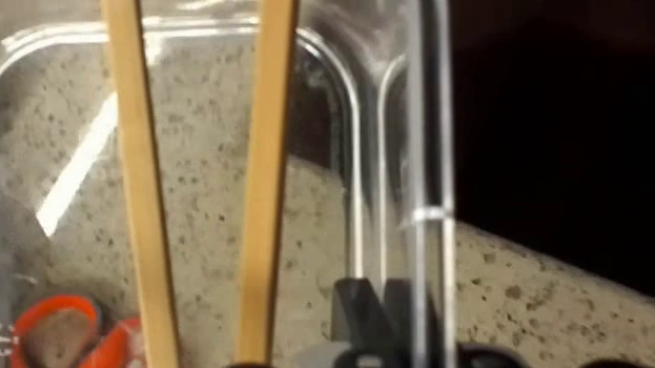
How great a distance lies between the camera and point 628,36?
4.096ft

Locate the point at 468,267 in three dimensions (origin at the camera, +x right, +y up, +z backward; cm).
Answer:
(5.4, -3.3, -30.3)

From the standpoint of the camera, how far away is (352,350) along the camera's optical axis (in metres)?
0.133

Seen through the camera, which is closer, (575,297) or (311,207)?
(575,297)

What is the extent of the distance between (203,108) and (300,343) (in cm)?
11.7

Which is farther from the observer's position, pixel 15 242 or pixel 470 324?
pixel 15 242

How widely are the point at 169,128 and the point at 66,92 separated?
0.051m

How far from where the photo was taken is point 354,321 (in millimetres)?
148

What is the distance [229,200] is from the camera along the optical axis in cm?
32.7

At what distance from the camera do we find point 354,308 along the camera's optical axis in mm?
154

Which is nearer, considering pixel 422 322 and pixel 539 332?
pixel 422 322

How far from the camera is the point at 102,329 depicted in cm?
30.4

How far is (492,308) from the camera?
11.65 inches

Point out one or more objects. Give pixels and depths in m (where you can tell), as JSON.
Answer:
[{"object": "clear container", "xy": [204, 109]}, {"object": "worktop", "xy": [557, 328], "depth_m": 0.290}]

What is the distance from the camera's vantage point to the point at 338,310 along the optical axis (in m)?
0.159

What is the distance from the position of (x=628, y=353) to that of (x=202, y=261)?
165 mm

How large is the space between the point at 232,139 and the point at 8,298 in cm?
11.8

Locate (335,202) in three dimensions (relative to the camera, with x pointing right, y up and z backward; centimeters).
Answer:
(0.3, -0.8, -31.9)
